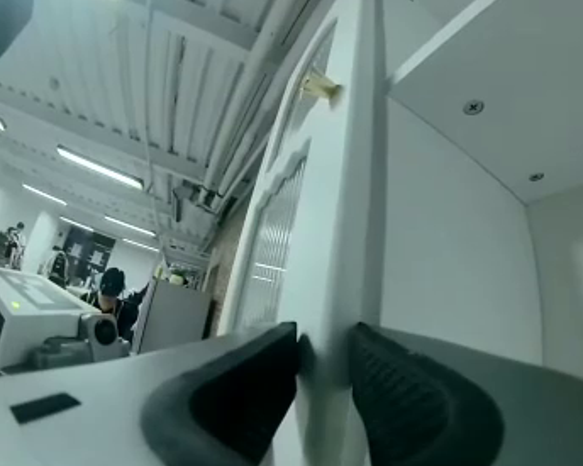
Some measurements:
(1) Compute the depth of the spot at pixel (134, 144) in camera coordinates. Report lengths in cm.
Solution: 267.5 cm or so.
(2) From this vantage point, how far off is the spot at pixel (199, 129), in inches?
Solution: It's 91.0 in away.
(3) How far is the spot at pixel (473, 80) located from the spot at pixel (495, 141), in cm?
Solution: I'd say 6.4 cm.
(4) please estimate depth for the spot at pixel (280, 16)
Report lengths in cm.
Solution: It's roughly 81.5 cm from the lens.
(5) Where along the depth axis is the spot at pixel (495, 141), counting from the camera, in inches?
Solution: It's roughly 5.9 in from the lens.
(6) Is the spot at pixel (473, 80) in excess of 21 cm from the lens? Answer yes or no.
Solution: No
